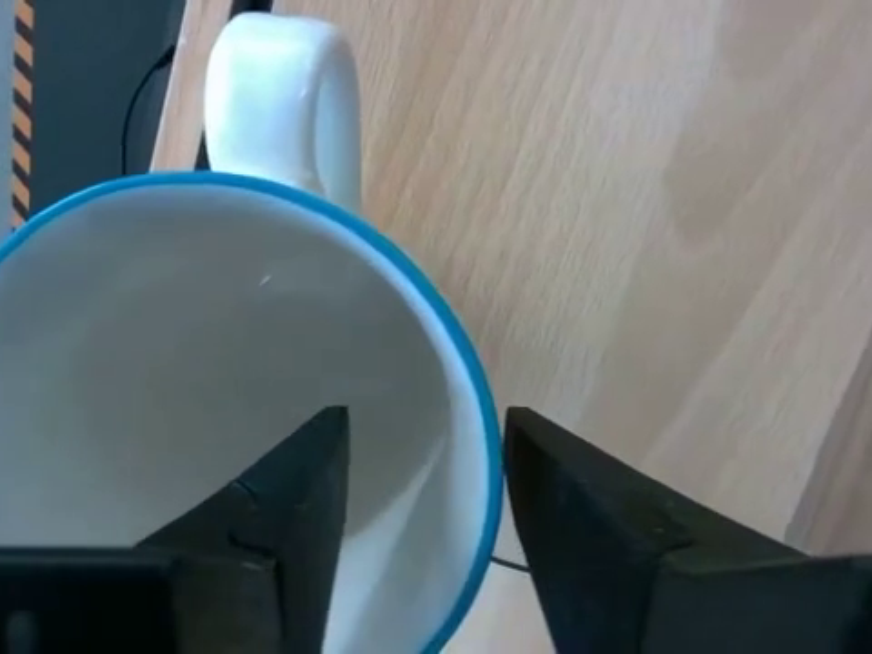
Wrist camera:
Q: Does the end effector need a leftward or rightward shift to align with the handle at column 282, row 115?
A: Left.
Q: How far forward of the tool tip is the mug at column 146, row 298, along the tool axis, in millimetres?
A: About 7 mm.
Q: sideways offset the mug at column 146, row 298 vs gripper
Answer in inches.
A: Left by 2.1 in.
